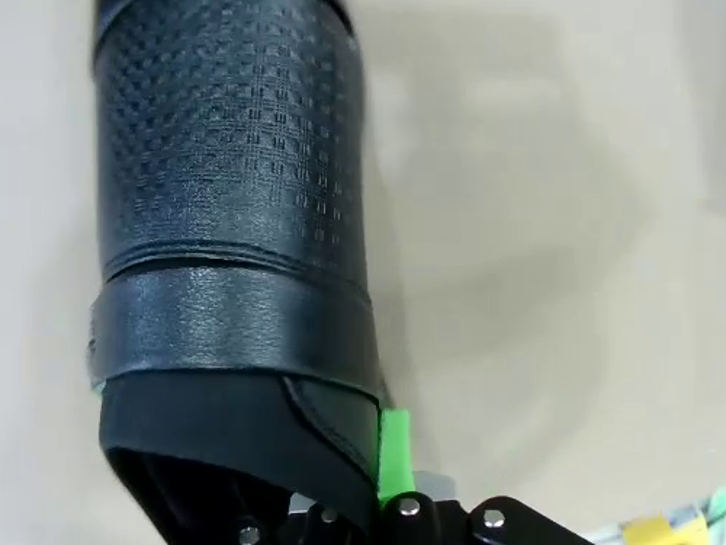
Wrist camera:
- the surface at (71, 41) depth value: 0.16 meters
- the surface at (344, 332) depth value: 0.11 meters
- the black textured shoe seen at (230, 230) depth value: 0.10 meters
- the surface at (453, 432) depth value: 0.22 meters
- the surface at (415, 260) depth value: 0.19 meters
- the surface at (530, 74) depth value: 0.17 meters
